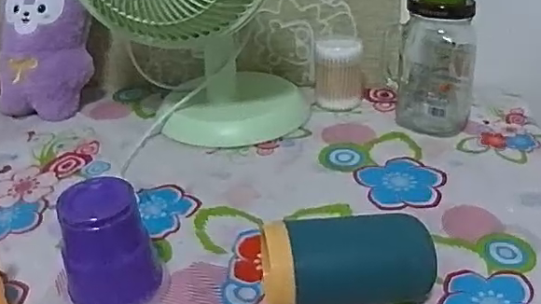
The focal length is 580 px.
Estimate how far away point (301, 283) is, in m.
0.341
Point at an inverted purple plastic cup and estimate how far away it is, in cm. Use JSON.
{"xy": [106, 245], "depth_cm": 35.5}
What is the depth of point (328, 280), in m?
0.345
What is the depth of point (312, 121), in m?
0.631
